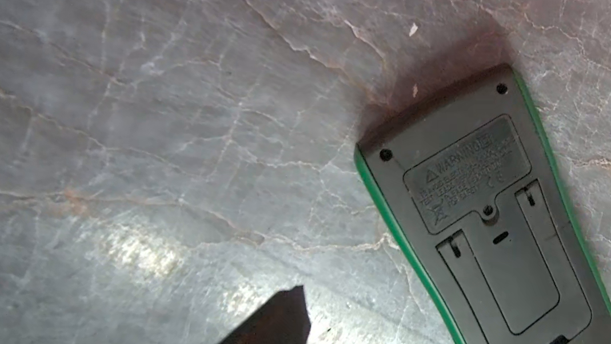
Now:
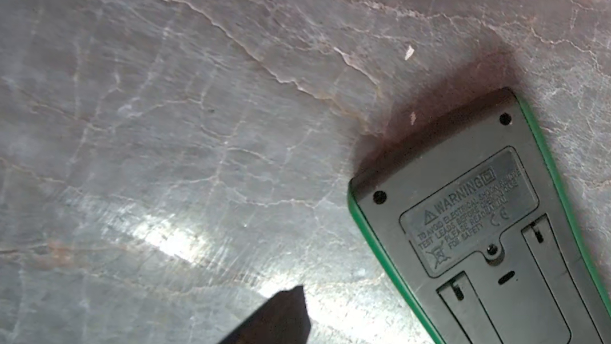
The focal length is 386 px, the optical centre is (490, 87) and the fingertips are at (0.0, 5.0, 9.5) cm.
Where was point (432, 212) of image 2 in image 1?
[433, 171]
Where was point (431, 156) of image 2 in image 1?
[433, 119]
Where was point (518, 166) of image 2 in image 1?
[513, 133]
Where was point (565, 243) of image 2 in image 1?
[555, 208]
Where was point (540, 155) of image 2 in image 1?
[533, 124]
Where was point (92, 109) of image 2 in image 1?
[117, 65]
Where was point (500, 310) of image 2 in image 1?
[495, 269]
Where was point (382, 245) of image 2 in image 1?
[386, 200]
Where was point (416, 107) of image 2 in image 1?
[418, 80]
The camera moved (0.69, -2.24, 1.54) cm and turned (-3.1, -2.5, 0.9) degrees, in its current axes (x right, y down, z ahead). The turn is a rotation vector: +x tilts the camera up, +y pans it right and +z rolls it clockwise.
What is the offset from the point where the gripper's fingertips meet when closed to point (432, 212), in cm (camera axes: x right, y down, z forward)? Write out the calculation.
Match in image 1: (433, 171)
Lens distortion: small
Without the rotation = (433, 171) rotated by (3.1, 2.5, -0.9) degrees = (452, 150)
Parallax in y = 150 - 212 = -62 px
Pixels from centre = 150 - 87 = 63 px
Depth = (focal length × move down - pixels from centre × move ahead) / parallax = (386 × (-2.24) - 63 × 1.54) / (-62) = (-864.64 - 97.02) / (-62) = -961.66 / (-62) = 15.5 cm
Right of the camera ≈ -2.3 cm
Down from the camera ≈ 4.7 cm
Offset = (right, down, depth) - fingertips = (-2.3, 4.7, 15.5) - (0.0, 5.0, 9.5) = (-2.3, -0.3, 6.0) cm
Between the fingers? no
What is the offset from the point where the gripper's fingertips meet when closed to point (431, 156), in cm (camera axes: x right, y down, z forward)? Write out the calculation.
Match in image 1: (433, 119)
Lens distortion: small
Without the rotation = (433, 119) rotated by (3.1, 2.5, -0.9) degrees = (451, 99)
Parallax in y = 99 - 156 = -57 px
Pixels from centre = 99 - 87 = 12 px
Depth = (focal length × move down - pixels from centre × move ahead) / parallax = (386 × (-2.24) - 12 × 1.54) / (-57) = (-864.64 - 18.48) / (-57) = -883.12 / (-57) = 15.5 cm
Right of the camera ≈ -2.4 cm
Down from the camera ≈ 2.6 cm
Offset = (right, down, depth) - fingertips = (-2.4, 2.6, 15.5) - (0.0, 5.0, 9.5) = (-2.4, -2.4, 6.0) cm
Between the fingers? no
